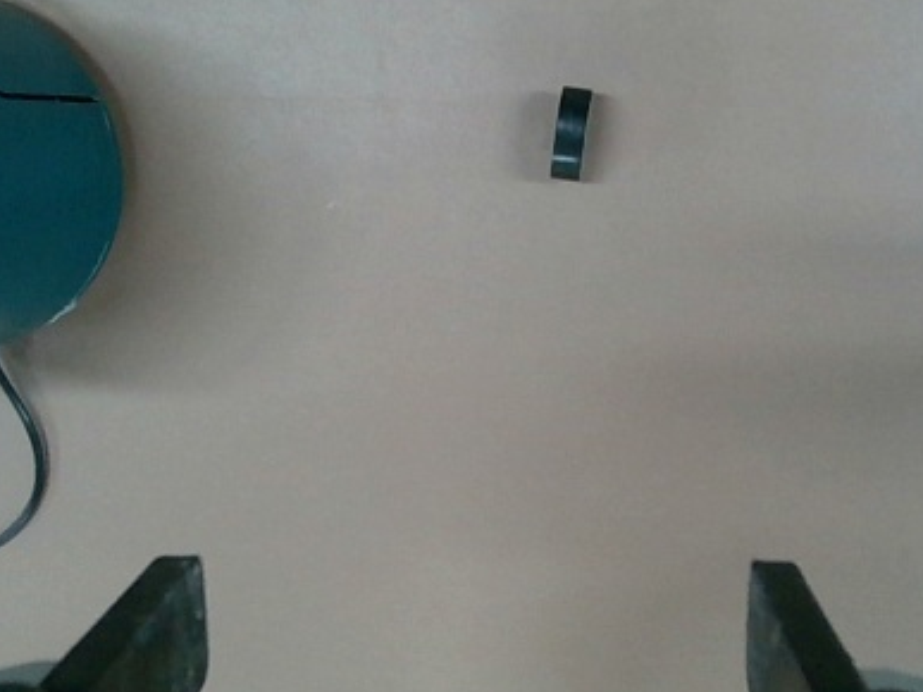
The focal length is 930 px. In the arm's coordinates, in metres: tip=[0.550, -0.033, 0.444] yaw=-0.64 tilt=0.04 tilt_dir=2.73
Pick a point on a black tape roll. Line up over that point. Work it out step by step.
Black tape roll: at (578, 99)
Going straight down, the gripper lands at: (548, 298)
Offset right in the image ≈ 0.021 m
Offset up in the image ≈ 0.126 m
Image right, in the arm's axes = (cos(yaw), sin(yaw)) = (cos(-0.64), sin(-0.64)) = (0.802, -0.597)
Image up, in the arm's axes = (-sin(yaw), cos(yaw)) = (0.597, 0.802)
Move = offset right × image right + offset up × image up = 0.021 × (0.802, -0.597) + 0.126 × (0.597, 0.802) = (0.092, 0.089) m
New position = tip + move = (0.550, -0.033) + (0.092, 0.089) = (0.642, 0.056) m
Length of the move = √(0.092² + 0.089²) = 0.128 m
Lined up already (within 0.02 m)? 0.128 ≥ 0.02, so no
